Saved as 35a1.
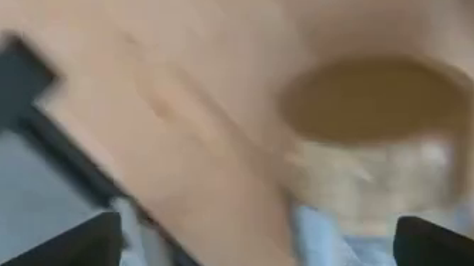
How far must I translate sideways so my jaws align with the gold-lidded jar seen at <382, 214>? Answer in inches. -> Estimate: 1.4 inches to the right.
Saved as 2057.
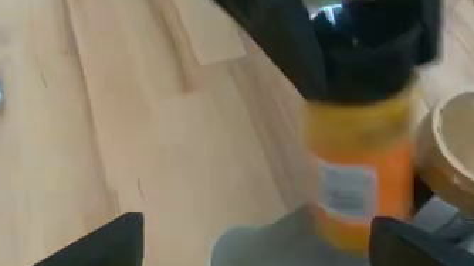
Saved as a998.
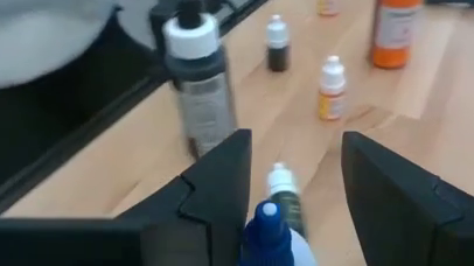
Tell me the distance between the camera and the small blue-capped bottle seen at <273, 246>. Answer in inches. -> I'd say 3.5 inches.
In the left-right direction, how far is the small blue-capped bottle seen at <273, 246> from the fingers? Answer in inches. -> It's 0.4 inches to the left.
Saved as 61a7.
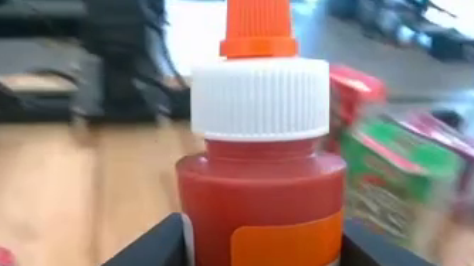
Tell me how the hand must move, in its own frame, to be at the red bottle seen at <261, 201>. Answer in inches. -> Head 0.1 inches to the left, 0.7 inches up and 0.8 inches back.
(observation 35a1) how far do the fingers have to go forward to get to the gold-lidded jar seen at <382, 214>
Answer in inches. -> About 0.8 inches, forward only.
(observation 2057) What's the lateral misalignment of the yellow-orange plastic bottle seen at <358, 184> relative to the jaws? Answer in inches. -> Estimate: 1.7 inches to the right.
